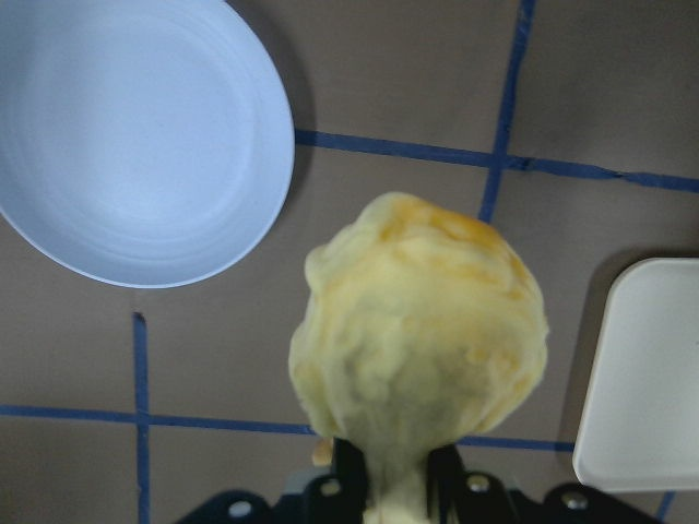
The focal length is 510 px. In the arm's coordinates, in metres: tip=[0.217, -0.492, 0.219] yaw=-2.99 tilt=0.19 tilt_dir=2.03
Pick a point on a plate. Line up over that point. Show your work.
Plate: at (637, 444)
Going straight down, the gripper lands at: (389, 444)
Error right in the picture ≈ 0.253 m
Error up in the picture ≈ -0.191 m
Picture right, in the arm's axes = (cos(yaw), sin(yaw)) = (cos(-2.99), sin(-2.99)) = (-0.989, -0.151)
Picture up, in the arm's axes = (-sin(yaw), cos(yaw)) = (0.151, -0.989)
Move = error right × picture right + error up × picture up = 0.253 × (-0.989, -0.151) + (-0.191) × (0.151, -0.989) = (-0.279, 0.151) m
Goal = tip + move = (0.217, -0.492) + (-0.279, 0.151) = (-0.062, -0.341) m
Distance to move = √((-0.279)² + 0.151²) = 0.317 m
Lined up already (within 0.02 m)? 0.317 ≥ 0.02, so no
